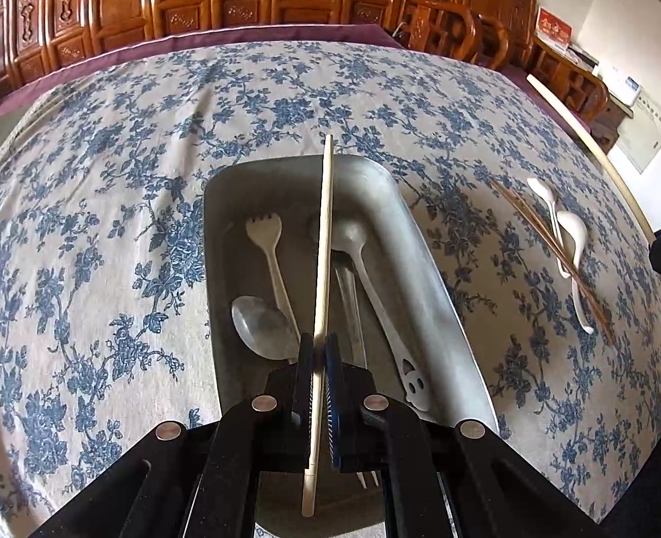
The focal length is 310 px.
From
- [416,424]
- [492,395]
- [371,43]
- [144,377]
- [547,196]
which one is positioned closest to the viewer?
[416,424]

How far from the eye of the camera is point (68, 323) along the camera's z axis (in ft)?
0.531

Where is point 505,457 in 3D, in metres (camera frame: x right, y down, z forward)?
(0.043, 0.046, 0.056)

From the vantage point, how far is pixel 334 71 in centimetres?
39.8

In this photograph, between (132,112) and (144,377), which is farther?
(132,112)

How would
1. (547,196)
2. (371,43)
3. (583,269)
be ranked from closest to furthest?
(583,269)
(547,196)
(371,43)

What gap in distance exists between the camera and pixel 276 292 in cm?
18.7

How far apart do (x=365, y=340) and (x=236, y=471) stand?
0.143m

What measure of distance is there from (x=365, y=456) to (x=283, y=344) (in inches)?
4.20

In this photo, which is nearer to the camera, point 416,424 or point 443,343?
point 416,424

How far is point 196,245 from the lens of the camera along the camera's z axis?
0.698 ft

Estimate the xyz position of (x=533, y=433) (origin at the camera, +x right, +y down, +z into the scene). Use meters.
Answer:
(0.152, 0.122, 0.169)

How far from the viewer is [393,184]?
19.5cm

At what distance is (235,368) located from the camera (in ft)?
0.511

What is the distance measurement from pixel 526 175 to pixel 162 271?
0.420m

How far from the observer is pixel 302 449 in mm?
68

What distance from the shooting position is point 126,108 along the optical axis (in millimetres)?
303

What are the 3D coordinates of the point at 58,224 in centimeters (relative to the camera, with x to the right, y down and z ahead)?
(-25.1, -4.1, 20.1)

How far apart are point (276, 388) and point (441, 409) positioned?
12.6 cm

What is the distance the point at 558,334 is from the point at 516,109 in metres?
0.471

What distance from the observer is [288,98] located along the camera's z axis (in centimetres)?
33.6

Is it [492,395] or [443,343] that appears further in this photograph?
[492,395]
